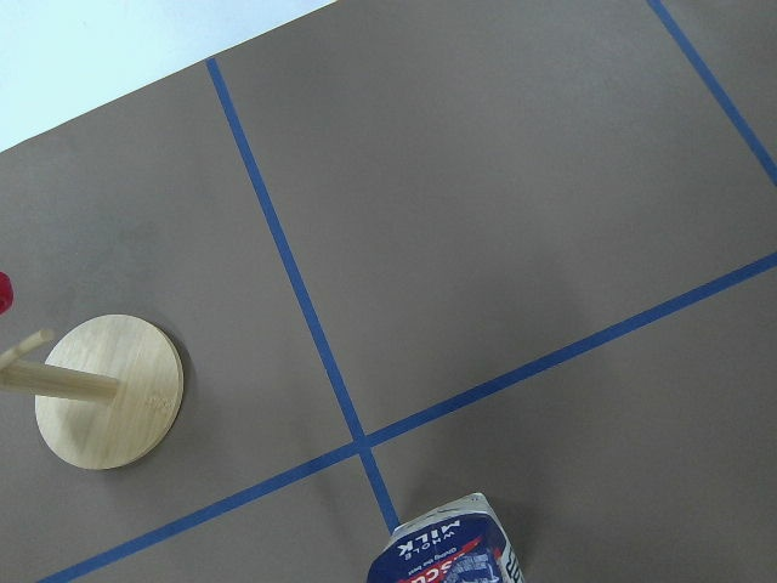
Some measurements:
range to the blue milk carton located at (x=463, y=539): 0.28 meters
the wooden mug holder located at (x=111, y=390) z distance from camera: 0.46 meters
